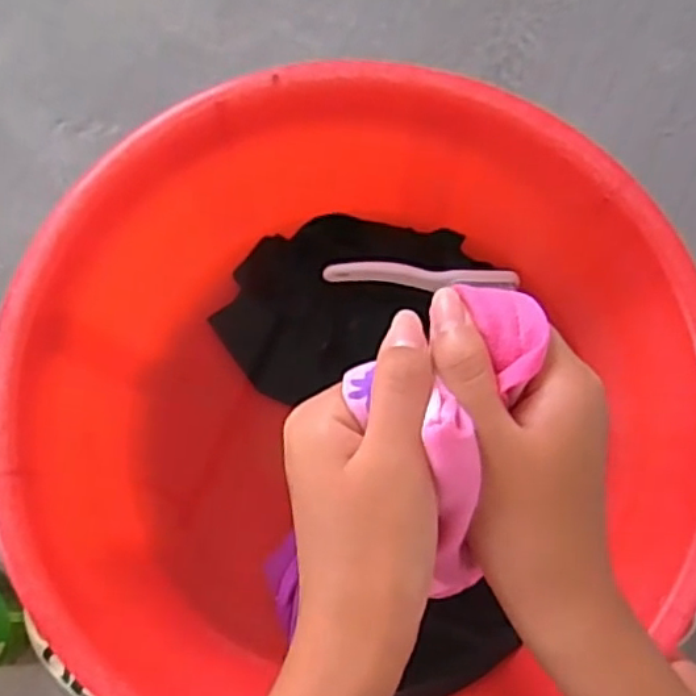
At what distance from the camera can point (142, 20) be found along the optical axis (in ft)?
2.878

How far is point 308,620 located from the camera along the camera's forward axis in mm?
229

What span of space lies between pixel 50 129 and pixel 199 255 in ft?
0.799

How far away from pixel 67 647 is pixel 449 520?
0.414 metres

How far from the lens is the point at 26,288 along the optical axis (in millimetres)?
607

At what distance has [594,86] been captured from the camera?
870mm

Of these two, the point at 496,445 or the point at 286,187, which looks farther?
the point at 286,187

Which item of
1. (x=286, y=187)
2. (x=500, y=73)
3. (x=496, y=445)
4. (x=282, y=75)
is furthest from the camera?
(x=500, y=73)

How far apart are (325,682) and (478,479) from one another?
3.05 inches

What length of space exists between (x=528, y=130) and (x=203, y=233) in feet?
0.979

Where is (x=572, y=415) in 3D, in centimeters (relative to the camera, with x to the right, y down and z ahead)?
(7.2, 2.2, 23.6)

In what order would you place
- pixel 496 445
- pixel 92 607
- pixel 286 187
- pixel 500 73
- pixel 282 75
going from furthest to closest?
1. pixel 500 73
2. pixel 286 187
3. pixel 282 75
4. pixel 92 607
5. pixel 496 445

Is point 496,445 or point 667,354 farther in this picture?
point 667,354

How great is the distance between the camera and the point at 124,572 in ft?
2.097

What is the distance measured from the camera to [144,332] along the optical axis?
2.368 ft

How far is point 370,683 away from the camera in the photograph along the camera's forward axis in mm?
216

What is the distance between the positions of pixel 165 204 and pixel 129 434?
221mm

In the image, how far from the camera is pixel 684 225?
0.832m

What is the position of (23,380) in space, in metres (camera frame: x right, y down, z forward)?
(-0.248, 0.028, 0.593)

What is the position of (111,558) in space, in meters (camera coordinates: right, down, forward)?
(-0.203, 0.182, 0.637)

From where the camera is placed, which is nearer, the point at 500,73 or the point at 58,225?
the point at 58,225

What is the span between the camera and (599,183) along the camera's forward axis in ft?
2.083

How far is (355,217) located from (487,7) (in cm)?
29.2
